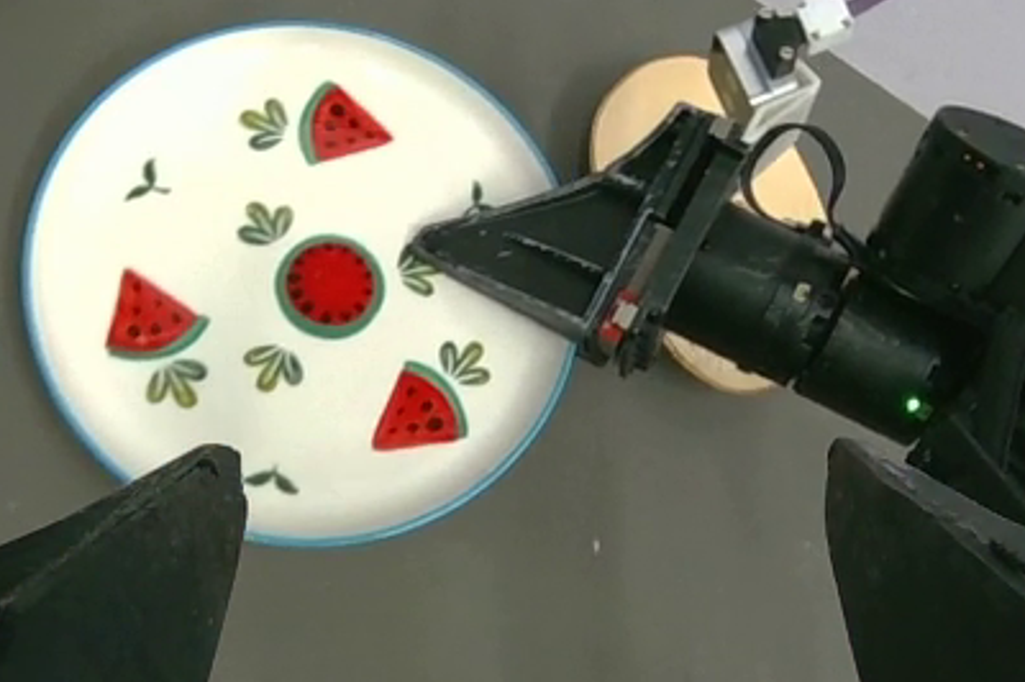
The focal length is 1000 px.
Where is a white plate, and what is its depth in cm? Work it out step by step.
Pixel: (188, 188)
Edge pixels: (266, 27), (319, 545)
Apparent span = sqrt((319 - 266)^2 + (545 - 27)^2) = 521 px
True span: about 21.7 cm
Depth = focal length * true span / apparent span = 1000 * 21.7 / 521 = 41.7 cm
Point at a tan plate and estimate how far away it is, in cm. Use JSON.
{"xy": [667, 80], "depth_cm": 57.5}
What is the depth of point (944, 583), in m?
0.104
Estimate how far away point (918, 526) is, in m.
0.111
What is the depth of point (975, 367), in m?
0.342
